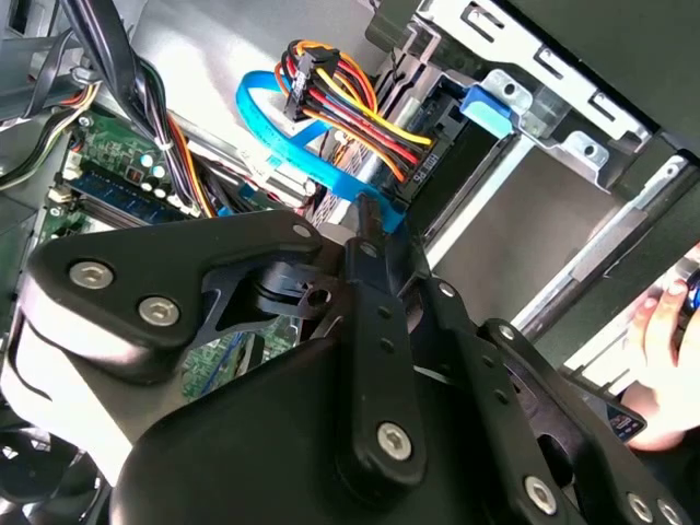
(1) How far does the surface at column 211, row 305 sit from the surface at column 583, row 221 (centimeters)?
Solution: 15.5 centimeters
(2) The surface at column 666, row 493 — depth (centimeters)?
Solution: 8.7 centimeters
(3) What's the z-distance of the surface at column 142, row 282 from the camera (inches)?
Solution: 2.9 inches
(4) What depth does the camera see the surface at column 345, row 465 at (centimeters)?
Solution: 6.3 centimeters
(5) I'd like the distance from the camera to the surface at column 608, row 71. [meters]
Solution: 0.117 meters
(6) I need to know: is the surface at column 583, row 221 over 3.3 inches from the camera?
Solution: Yes
